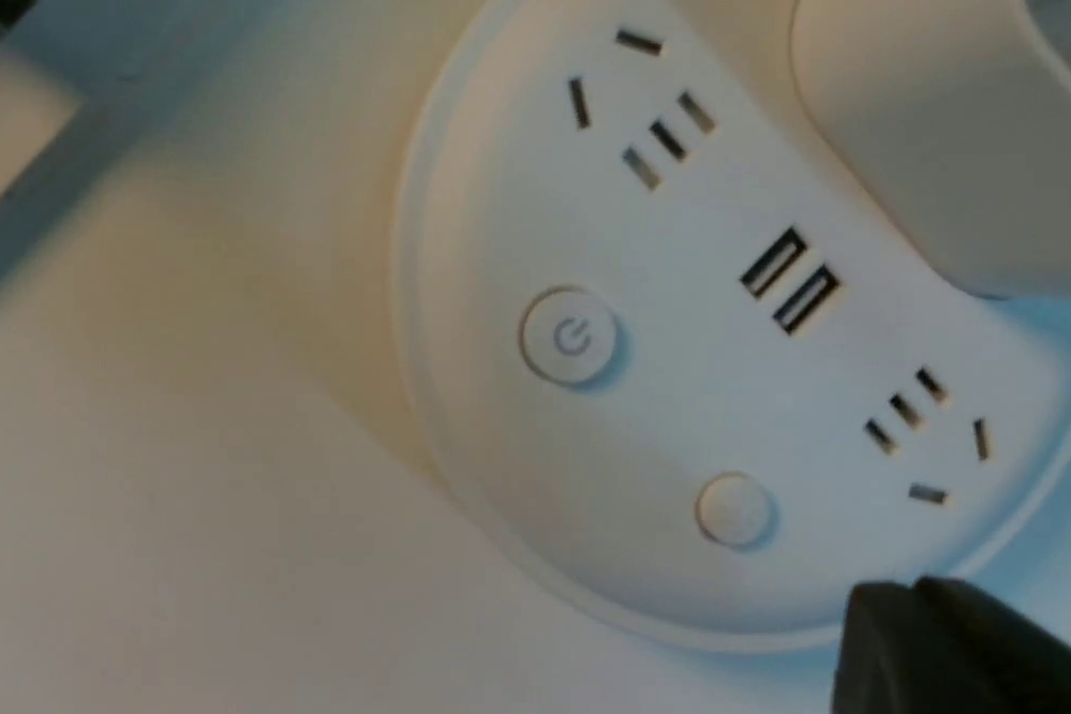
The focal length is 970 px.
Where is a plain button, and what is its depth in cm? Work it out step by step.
Location: (734, 508)
Edge pixels: (717, 543), (754, 479)
Span in the image = sqrt((754 - 717)**2 + (543 - 479)**2) = 74 px
Physical span ~ 1.2 cm
Distance from the camera = focal length * physical span / span in the image = 970 * 1.2 / 74 = 15.7 cm
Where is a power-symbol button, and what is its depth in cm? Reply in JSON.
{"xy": [571, 338], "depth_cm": 15.5}
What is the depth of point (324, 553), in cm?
18.4
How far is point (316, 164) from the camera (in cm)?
17.5
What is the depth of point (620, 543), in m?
0.163
